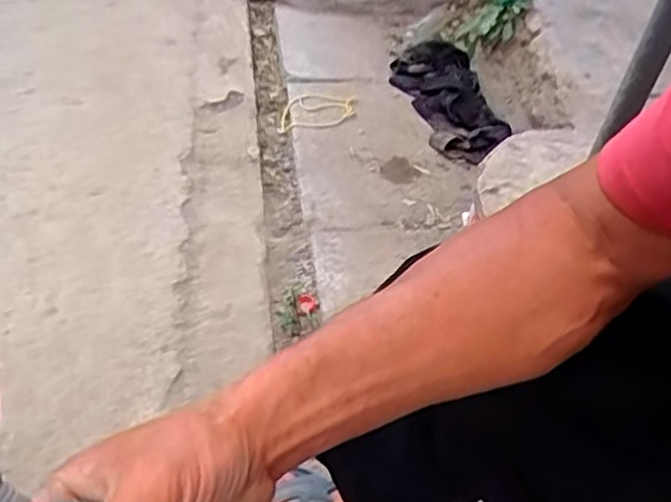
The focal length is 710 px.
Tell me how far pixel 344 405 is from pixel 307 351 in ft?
0.11

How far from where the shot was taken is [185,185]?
147.5 centimetres

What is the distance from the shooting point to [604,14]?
1.78m

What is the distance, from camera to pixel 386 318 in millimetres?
379

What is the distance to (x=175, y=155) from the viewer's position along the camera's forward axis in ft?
5.07

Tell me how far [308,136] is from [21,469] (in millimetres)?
964

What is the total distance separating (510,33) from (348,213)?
784mm

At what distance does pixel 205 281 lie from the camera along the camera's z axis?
1263 mm

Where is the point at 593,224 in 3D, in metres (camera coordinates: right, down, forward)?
(0.142, -0.015, 0.391)

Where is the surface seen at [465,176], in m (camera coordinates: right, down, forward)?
(0.284, -0.164, 1.558)

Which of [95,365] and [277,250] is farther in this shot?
[277,250]

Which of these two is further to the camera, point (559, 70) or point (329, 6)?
point (329, 6)

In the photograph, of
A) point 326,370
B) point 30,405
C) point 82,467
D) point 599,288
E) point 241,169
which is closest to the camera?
point 82,467

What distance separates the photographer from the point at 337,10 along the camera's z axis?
2244mm

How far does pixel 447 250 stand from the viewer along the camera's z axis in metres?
0.41

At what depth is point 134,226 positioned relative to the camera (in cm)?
133.5

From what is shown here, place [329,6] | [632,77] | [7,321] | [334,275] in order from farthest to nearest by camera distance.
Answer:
1. [329,6]
2. [334,275]
3. [7,321]
4. [632,77]

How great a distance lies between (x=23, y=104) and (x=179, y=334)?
902mm

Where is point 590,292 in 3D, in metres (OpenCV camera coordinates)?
(0.142, 0.023, 0.396)

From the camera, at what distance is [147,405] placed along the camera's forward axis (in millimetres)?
1039

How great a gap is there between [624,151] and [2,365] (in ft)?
3.19

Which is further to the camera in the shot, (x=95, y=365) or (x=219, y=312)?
(x=219, y=312)

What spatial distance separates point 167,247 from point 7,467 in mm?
481
